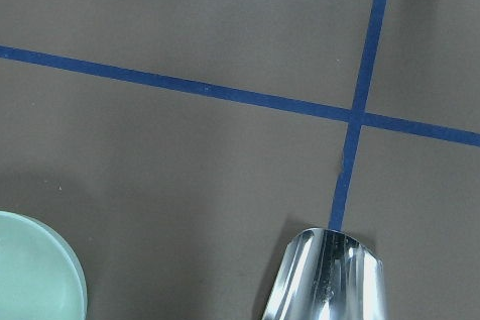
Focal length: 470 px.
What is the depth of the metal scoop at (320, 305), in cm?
34.5
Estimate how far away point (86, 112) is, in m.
0.382
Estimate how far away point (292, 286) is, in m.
0.347
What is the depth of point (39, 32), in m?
0.387
